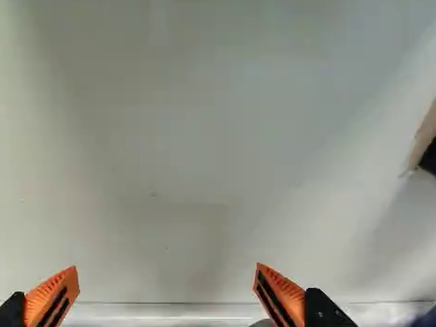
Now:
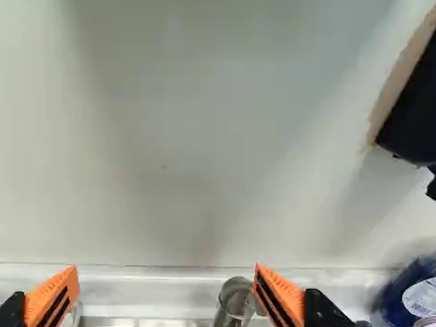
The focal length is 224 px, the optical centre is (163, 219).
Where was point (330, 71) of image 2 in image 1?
[373, 75]
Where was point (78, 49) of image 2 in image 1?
[34, 46]
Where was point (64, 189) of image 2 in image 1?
[32, 220]
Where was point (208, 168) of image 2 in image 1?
[211, 196]
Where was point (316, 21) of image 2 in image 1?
[359, 9]
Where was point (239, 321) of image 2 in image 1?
out of view
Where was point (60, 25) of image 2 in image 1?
[6, 13]
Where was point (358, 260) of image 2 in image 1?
[383, 293]
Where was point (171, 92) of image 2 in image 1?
[162, 103]
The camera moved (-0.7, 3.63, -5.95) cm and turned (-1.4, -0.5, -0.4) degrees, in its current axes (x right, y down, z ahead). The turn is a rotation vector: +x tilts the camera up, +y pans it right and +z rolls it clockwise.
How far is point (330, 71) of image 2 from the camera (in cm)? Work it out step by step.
Same point in image 1: (373, 75)
Lens distortion: too large to triangulate
Depth by eye ≈ 21.7 cm
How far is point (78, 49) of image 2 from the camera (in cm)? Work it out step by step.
Same point in image 1: (34, 46)
Lens distortion: small
With the camera's turn undone = (34, 46) rotated by (1.4, 0.5, 0.4) degrees = (35, 37)
Parallax in x = 35 − 78 = -43 px
Pixels from centre = 35 − 163 = -128 px
Depth = (focal length × move right − pixels from centre × move ahead) / parallax = (224 × (-0.7) − (-128) × (-5.95)) / (-43) = (-156.8 − 761.6) / (-43) = -918.4 / (-43) = 21.4 cm
